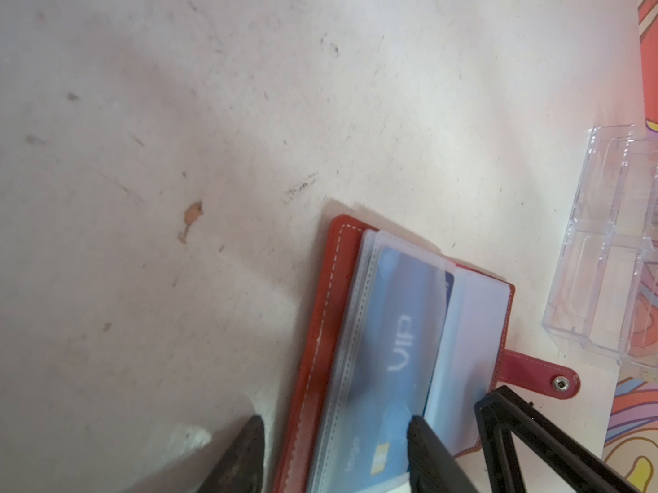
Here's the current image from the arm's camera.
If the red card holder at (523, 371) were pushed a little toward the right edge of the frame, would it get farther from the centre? yes
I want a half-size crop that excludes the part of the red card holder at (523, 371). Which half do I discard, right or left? right
